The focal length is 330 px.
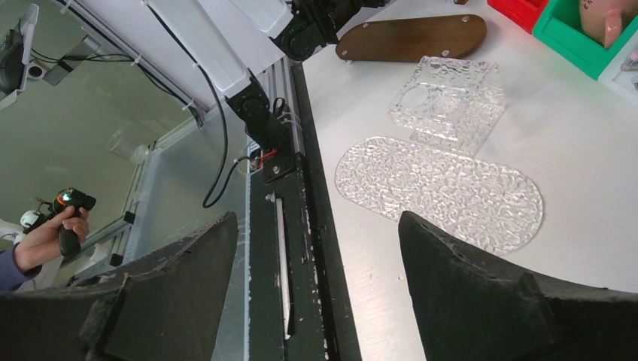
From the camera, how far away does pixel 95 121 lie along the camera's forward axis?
0.929 metres

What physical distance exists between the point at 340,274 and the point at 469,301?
376 millimetres

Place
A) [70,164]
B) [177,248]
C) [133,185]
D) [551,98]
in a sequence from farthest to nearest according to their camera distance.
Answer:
1. [70,164]
2. [133,185]
3. [551,98]
4. [177,248]

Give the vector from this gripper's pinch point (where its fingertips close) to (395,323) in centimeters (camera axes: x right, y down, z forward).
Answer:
(8.5, 14.4, 21.5)

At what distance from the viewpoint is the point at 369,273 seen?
412mm

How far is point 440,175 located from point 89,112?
95.8 cm

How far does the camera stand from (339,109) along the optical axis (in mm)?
620

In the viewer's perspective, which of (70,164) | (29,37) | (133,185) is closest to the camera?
(29,37)

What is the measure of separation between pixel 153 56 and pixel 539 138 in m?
0.847

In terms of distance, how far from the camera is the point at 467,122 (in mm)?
449

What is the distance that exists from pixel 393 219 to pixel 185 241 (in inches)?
14.16

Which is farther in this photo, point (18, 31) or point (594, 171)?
point (18, 31)

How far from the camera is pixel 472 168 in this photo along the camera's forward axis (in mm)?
411

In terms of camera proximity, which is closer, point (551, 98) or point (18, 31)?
point (551, 98)

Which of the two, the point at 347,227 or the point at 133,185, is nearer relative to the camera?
the point at 347,227

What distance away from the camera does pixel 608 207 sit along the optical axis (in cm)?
31.4

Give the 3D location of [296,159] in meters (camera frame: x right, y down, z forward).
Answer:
(-0.047, -0.038, 0.595)

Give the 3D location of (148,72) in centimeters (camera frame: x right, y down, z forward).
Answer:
(-44.1, -27.6, 82.1)

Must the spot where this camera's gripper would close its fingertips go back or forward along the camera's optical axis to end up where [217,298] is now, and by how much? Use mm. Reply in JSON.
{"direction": "back", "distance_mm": 32}

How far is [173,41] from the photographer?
79.1 cm

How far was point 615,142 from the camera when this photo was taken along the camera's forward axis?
0.341 m

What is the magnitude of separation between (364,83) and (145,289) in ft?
1.970

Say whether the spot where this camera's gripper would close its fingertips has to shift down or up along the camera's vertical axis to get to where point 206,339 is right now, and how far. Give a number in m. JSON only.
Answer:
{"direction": "down", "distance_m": 0.036}

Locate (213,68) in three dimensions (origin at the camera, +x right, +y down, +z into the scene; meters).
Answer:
(-0.167, -0.173, 0.499)

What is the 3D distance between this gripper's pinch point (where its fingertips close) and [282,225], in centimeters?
39.2

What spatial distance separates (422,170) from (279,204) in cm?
24.6

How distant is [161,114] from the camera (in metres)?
0.947
